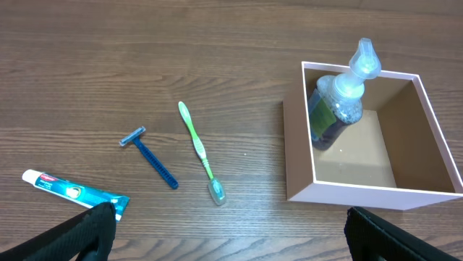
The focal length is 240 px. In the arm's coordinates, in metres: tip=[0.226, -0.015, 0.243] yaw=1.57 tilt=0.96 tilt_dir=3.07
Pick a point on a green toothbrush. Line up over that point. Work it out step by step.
Green toothbrush: pixel (215, 188)
Where the gripper would land: (212, 245)
Offset right in the picture ≈ 0.000 m
Offset up in the picture ≈ 0.071 m
Picture right, in the arm's axes = (cos(yaw), sin(yaw)) = (cos(1.57), sin(1.57)) = (0.001, 1.000)
Picture up, in the arm's axes = (-sin(yaw), cos(yaw)) = (-1.000, 0.001)
Move = offset right × picture right + offset up × picture up = 0.000 × (0.001, 1.000) + 0.071 × (-1.000, 0.001) = (-0.071, 0.000) m
New position = tip + move = (0.226, -0.015) + (-0.071, 0.000) = (0.155, -0.015) m
Distance to move = √((-0.071)² + 0.000²) = 0.071 m
Lined up before moving (within 0.02 m)? 0.071 ≥ 0.02, so no
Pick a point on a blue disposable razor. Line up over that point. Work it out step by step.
Blue disposable razor: pixel (134, 137)
Where the gripper would land: (212, 245)
Offset right in the picture ≈ -0.130 m
Offset up in the picture ≈ 0.149 m
Picture right, in the arm's axes = (cos(yaw), sin(yaw)) = (cos(1.57), sin(1.57)) = (0.001, 1.000)
Picture up, in the arm's axes = (-sin(yaw), cos(yaw)) = (-1.000, 0.001)
Move = offset right × picture right + offset up × picture up = -0.130 × (0.001, 1.000) + 0.149 × (-1.000, 0.001) = (-0.149, -0.130) m
New position = tip + move = (0.226, -0.015) + (-0.149, -0.130) = (0.077, -0.145) m
Distance to move = √((-0.149)² + (-0.130)²) = 0.198 m
Lined up before moving (within 0.02 m)? 0.198 ≥ 0.02, so no
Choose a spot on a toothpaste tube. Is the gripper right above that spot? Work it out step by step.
Toothpaste tube: pixel (81, 194)
Where the gripper would land: (212, 245)
Offset right in the picture ≈ -0.180 m
Offset up in the picture ≈ 0.057 m
Picture right, in the arm's axes = (cos(yaw), sin(yaw)) = (cos(1.57), sin(1.57)) = (0.001, 1.000)
Picture up, in the arm's axes = (-sin(yaw), cos(yaw)) = (-1.000, 0.001)
Move = offset right × picture right + offset up × picture up = -0.180 × (0.001, 1.000) + 0.057 × (-1.000, 0.001) = (-0.057, -0.180) m
New position = tip + move = (0.226, -0.015) + (-0.057, -0.180) = (0.169, -0.195) m
Distance to move = √((-0.057)² + (-0.180)²) = 0.189 m
Lined up (within 0.02 m)? 0.189 ≥ 0.02, so no
